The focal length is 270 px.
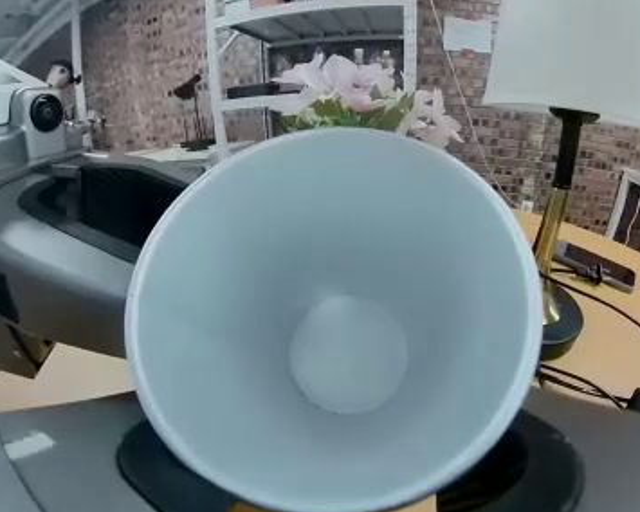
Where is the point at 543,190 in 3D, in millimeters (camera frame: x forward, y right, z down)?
(1486, 1535, -435)

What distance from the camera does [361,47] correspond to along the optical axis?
1409 millimetres

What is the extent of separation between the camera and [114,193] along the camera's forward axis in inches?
4.56

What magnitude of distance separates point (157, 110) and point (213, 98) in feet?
4.223

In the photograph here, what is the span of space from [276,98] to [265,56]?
783mm

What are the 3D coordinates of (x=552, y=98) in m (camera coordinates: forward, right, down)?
(0.115, 0.141, -0.095)

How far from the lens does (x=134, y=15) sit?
1.647 meters

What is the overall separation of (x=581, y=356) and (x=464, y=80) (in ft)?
5.753

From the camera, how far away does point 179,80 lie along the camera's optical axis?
183.9 centimetres

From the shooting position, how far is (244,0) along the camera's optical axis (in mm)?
963

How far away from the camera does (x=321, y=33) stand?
133.4cm

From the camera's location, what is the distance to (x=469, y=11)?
111.0cm

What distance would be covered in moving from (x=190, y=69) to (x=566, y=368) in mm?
2561

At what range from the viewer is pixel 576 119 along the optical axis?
146mm

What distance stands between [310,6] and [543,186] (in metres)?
1.793

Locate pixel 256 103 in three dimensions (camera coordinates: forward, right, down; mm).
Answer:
(1166, -309, -714)

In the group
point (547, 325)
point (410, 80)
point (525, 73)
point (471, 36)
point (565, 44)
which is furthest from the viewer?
point (471, 36)

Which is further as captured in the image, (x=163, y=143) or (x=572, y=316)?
(x=163, y=143)

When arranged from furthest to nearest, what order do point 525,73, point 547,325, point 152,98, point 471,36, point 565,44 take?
point 152,98 > point 471,36 > point 547,325 > point 525,73 > point 565,44

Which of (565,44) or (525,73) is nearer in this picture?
(565,44)

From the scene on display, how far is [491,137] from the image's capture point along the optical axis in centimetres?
144.9

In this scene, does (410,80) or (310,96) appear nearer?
(310,96)

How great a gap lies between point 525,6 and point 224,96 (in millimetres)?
2149
